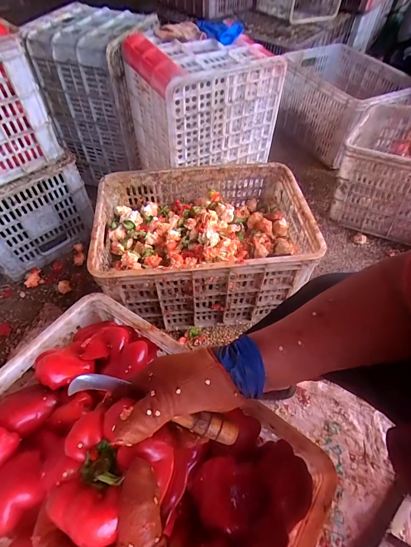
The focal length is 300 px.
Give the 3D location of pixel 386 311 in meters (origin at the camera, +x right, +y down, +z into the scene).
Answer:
(0.181, 0.038, 0.303)

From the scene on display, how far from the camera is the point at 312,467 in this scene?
1.550 feet

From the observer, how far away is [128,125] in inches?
38.65

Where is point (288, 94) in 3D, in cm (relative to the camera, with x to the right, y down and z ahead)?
(38.2, -81.9, 139.0)

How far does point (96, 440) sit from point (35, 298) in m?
0.774

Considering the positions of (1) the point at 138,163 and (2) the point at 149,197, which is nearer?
(2) the point at 149,197

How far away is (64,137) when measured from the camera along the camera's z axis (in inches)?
41.27

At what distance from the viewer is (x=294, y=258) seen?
0.653 m

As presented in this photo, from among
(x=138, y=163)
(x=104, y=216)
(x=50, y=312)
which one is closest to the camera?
(x=104, y=216)

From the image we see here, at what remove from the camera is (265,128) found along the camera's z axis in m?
0.908

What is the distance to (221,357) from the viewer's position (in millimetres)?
294

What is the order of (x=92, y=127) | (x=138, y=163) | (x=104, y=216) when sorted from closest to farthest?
(x=104, y=216) < (x=92, y=127) < (x=138, y=163)

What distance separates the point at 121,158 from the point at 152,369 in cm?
92.7

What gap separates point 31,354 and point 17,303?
47.3 cm

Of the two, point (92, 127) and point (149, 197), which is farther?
point (92, 127)

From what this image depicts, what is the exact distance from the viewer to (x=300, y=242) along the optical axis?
0.783 metres

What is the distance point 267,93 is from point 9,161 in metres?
0.699

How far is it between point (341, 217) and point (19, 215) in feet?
3.411

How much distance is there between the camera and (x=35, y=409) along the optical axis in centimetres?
48.4

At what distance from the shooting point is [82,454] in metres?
0.273

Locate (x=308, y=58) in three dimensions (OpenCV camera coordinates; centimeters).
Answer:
(45.1, -94.6, 133.2)

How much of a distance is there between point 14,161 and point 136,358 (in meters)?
0.632

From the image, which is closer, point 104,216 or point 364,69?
point 104,216
